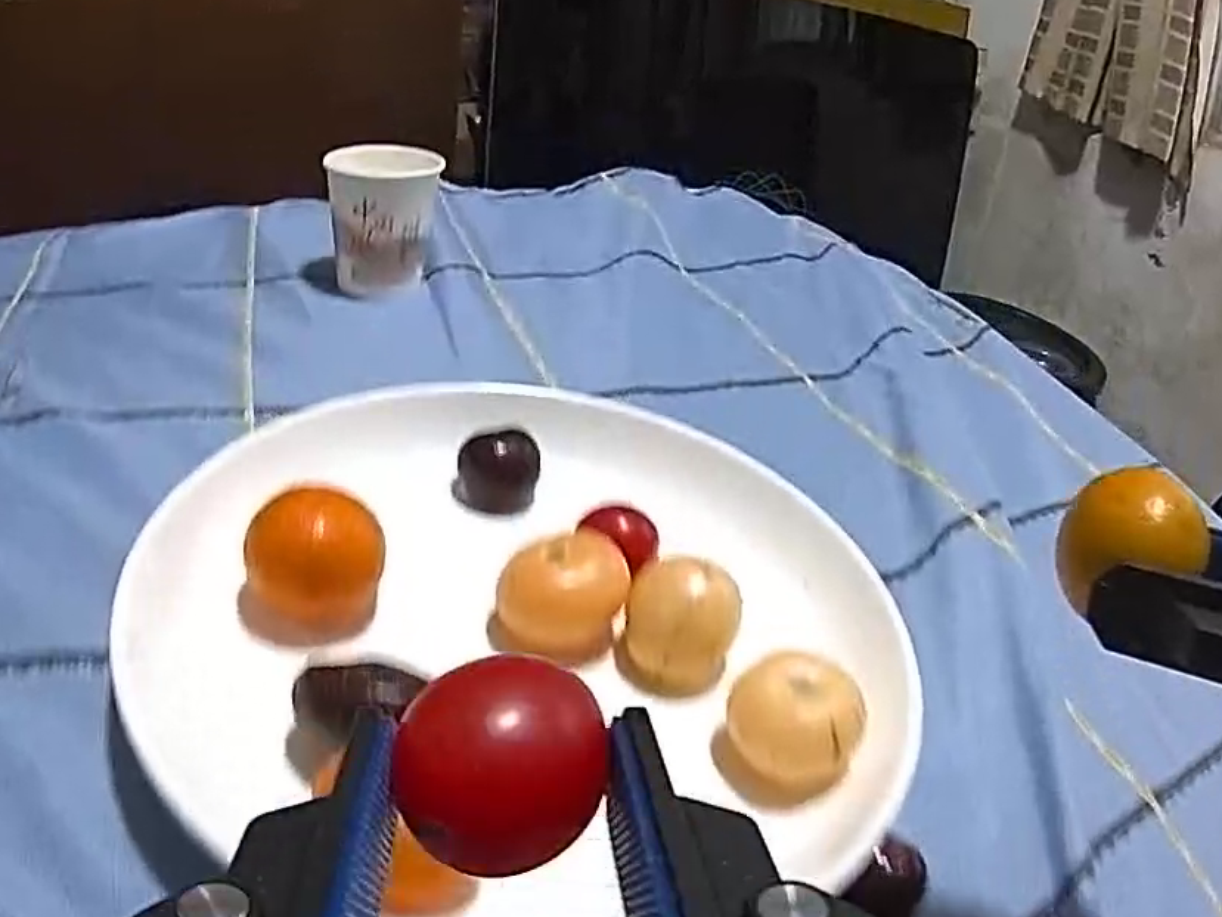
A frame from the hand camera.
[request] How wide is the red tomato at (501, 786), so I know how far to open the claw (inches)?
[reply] 1.0 in
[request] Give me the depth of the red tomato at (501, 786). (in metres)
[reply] 0.107 m
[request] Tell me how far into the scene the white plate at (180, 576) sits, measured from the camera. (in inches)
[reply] 11.3 in
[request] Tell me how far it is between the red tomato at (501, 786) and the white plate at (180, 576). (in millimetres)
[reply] 208 mm
